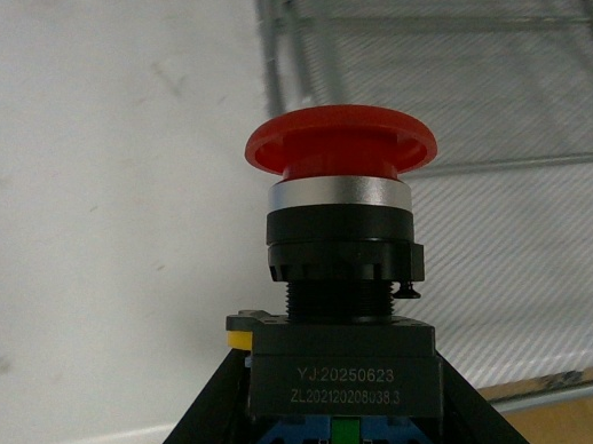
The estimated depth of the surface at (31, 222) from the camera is 0.286 metres.
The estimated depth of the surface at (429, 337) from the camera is 0.074 metres.
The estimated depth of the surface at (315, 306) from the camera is 0.079 metres.
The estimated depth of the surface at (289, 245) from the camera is 0.080 metres.
